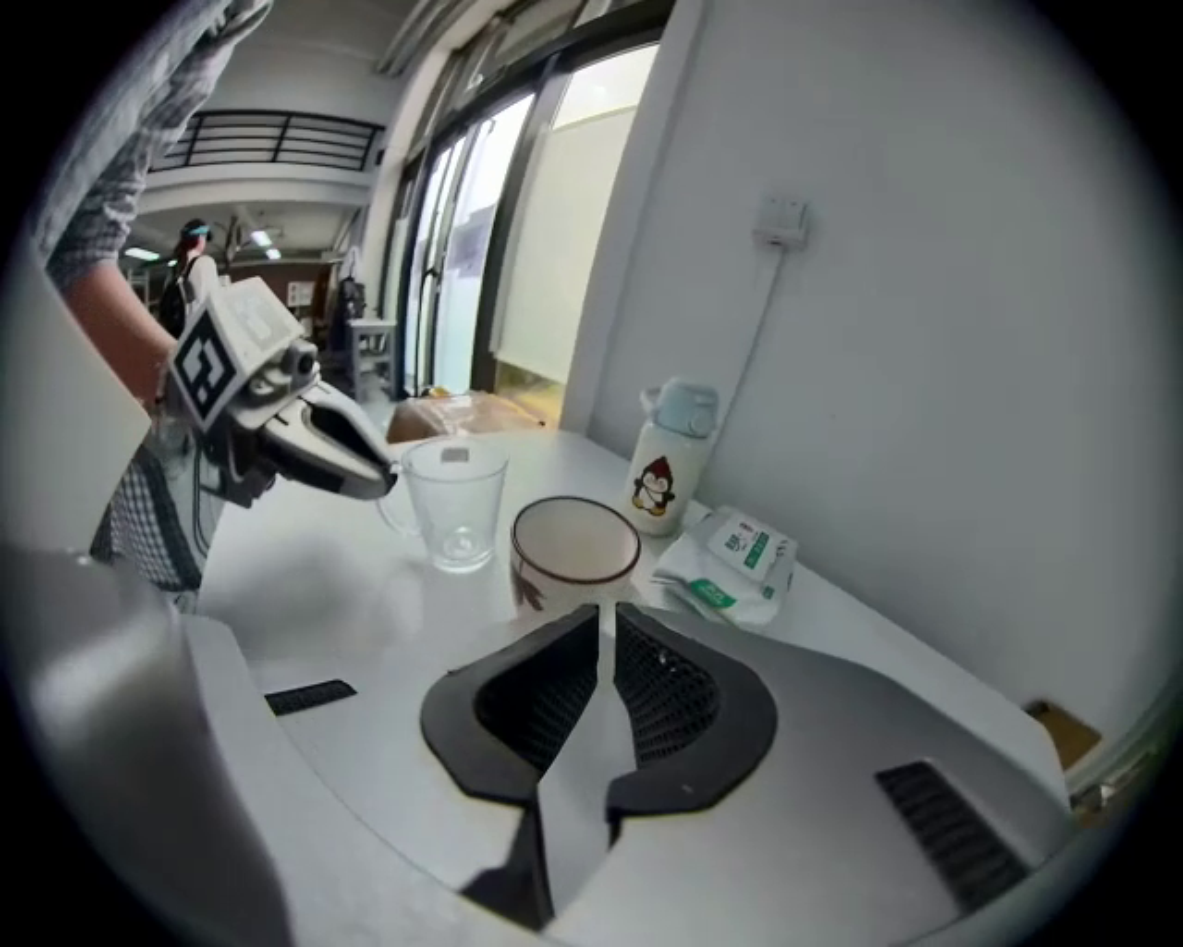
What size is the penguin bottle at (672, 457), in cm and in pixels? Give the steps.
True span ~ 18.2 cm
Endpoints: (660, 536), (685, 379)
Span in pixels = sqrt((685 - 660)**2 + (536 - 379)**2) = 159 px
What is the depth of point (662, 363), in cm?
52.2
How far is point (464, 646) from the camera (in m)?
0.17
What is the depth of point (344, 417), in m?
0.19
